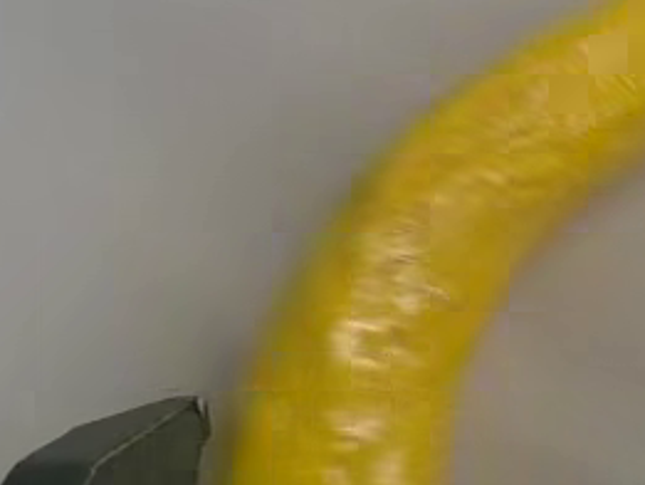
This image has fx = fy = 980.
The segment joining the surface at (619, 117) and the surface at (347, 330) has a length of 1.8 inches.
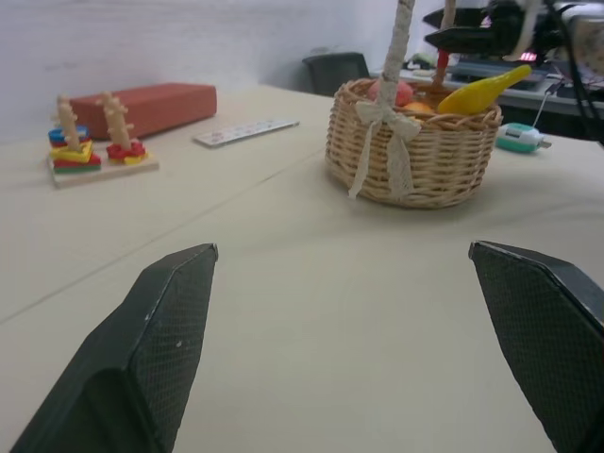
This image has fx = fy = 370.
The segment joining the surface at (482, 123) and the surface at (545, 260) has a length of 13.3 inches.
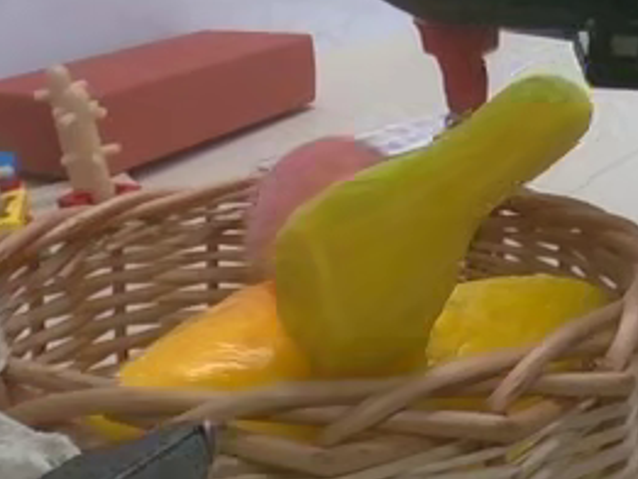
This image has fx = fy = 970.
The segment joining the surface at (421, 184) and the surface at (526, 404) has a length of 1.8 inches.
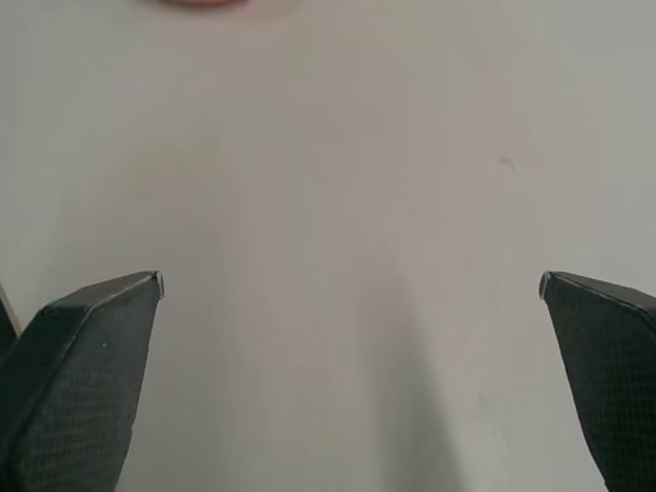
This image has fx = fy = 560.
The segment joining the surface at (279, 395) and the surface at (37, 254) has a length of 3.7 inches.
